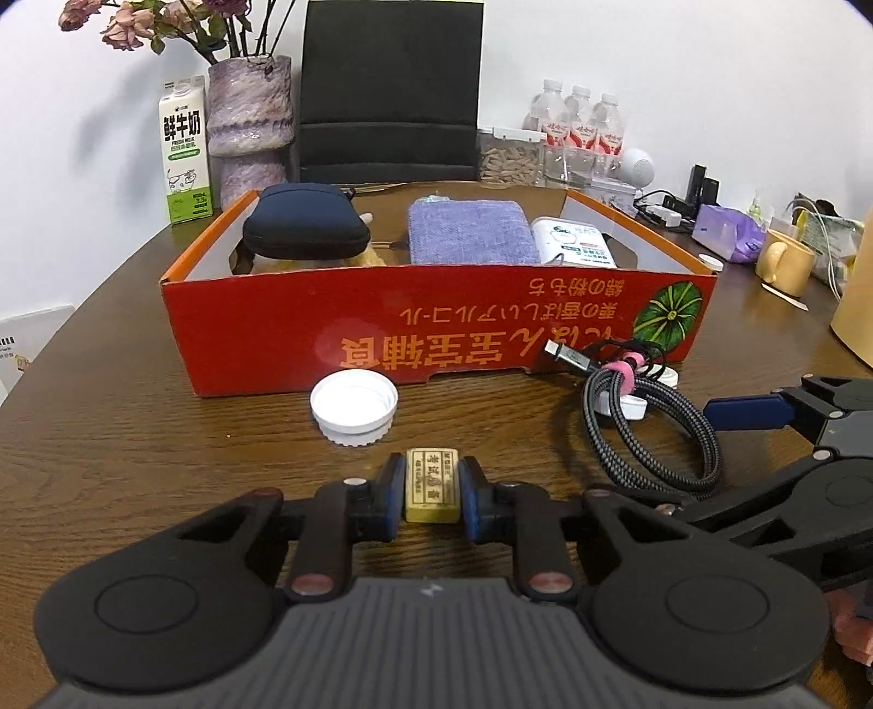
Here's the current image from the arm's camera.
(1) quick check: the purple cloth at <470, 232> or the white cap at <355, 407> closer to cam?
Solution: white cap
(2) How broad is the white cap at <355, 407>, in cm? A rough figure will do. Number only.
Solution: 4
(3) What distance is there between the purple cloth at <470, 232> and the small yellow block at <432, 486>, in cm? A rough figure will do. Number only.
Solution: 24
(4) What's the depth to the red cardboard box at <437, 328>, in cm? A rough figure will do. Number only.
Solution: 21
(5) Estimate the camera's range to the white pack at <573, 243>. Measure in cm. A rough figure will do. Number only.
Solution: 29
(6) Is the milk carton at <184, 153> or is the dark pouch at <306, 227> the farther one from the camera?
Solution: milk carton
